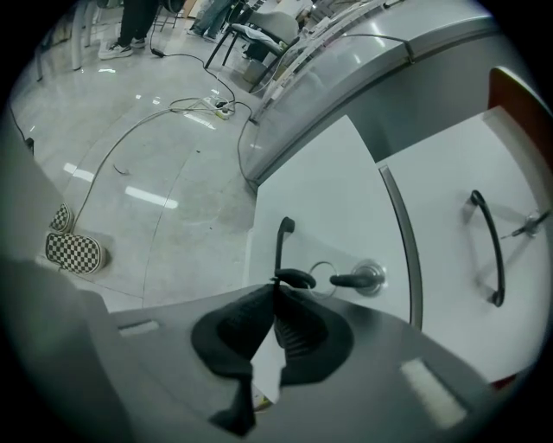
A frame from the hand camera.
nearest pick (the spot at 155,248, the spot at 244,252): The spot at 155,248
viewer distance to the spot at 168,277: 12.1in
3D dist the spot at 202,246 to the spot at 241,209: 8.2in
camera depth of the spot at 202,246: 15.6in
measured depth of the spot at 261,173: 20.0in
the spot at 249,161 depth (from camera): 22.6in
